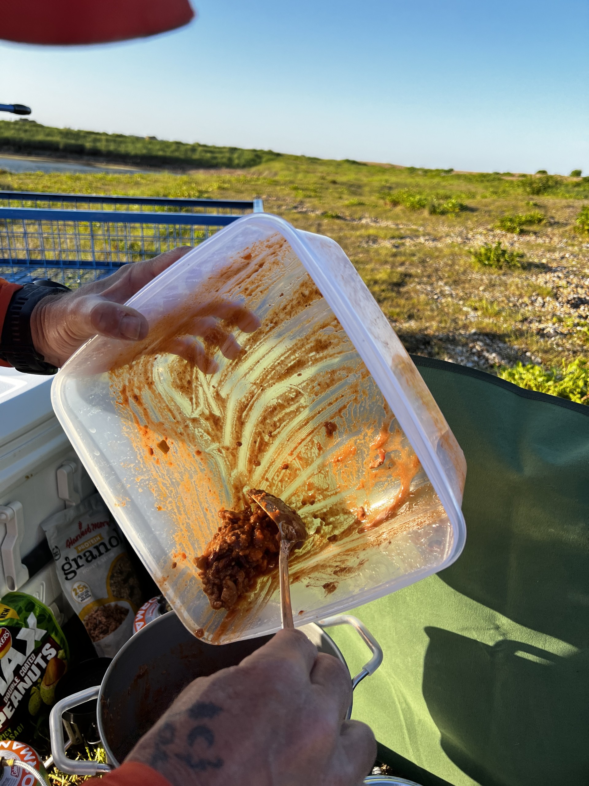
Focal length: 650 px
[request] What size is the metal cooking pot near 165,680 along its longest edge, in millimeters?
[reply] ~288 mm
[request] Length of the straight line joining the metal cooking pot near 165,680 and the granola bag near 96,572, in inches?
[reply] ~8.0 in
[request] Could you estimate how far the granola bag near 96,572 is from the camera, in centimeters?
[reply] ~75.9 cm
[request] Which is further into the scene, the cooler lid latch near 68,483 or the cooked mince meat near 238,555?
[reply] The cooler lid latch
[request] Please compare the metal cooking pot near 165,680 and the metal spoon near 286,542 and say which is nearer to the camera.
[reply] The metal spoon
